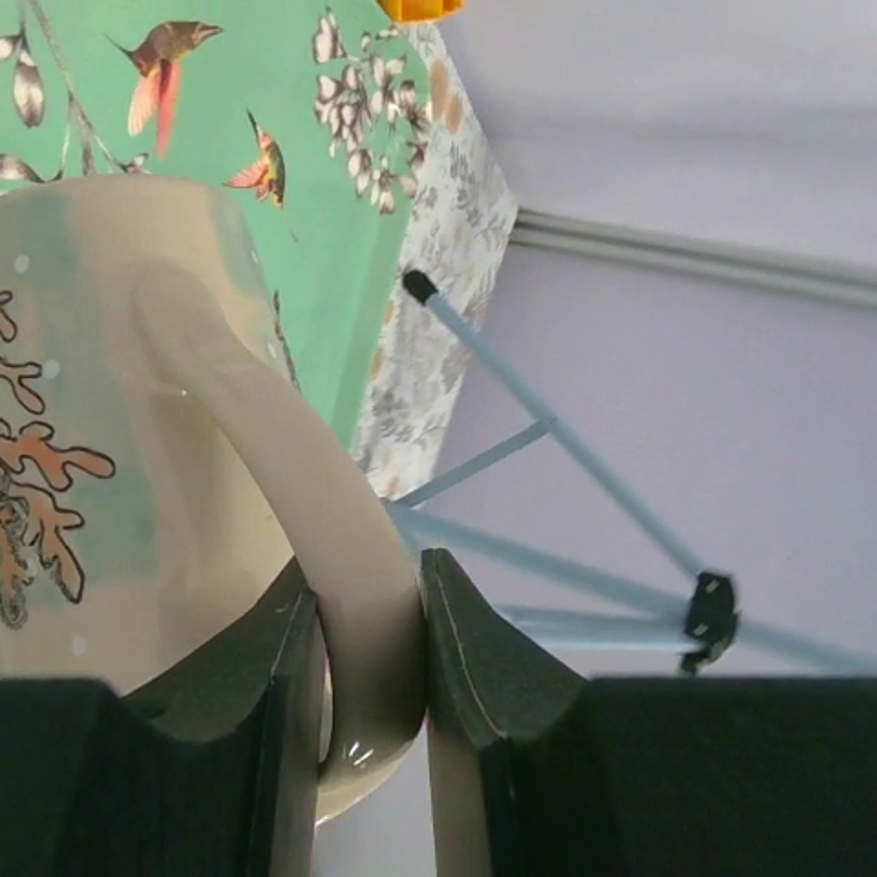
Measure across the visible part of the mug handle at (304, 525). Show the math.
Real size ≈ 8.4 cm
Edges: (229, 325), (394, 765)
Apparent size = √((394 − 229)² + (765 − 325)²) = 470 px
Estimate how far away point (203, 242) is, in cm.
16.3
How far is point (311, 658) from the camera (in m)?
0.087
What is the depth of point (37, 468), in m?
0.147
